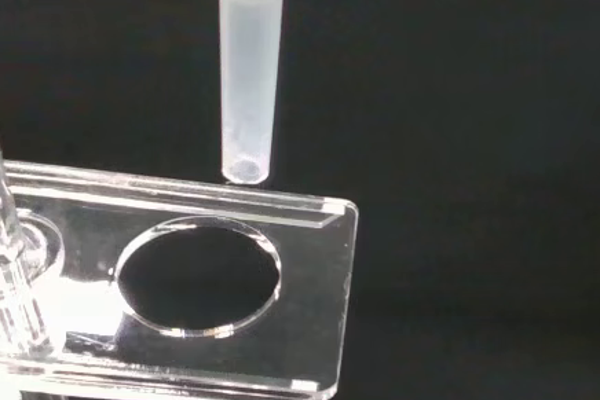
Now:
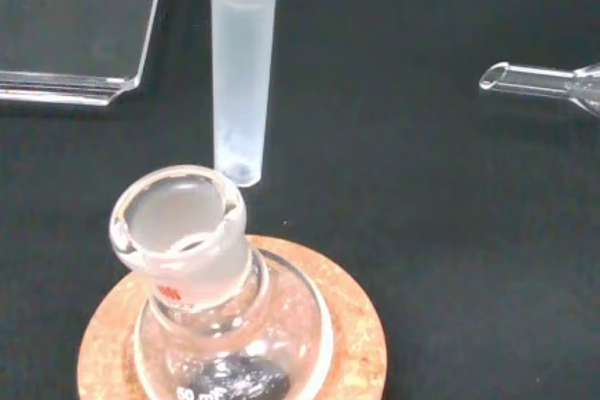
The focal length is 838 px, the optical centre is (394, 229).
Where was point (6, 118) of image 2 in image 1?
out of view
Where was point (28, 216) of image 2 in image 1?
out of view
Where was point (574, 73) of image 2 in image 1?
out of view
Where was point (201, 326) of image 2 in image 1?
out of view
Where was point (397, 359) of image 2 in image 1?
out of view
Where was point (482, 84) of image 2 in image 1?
out of view
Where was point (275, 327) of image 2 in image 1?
out of view
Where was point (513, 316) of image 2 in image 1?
out of view
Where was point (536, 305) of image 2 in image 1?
out of view
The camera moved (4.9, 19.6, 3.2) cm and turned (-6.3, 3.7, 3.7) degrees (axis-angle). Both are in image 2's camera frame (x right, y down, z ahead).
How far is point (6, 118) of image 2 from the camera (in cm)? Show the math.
In image 1: out of view, so can't triangulate
Depth ≈ 29.5 cm
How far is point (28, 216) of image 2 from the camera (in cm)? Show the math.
In image 1: out of view, so can't triangulate
Depth ≈ 26.8 cm
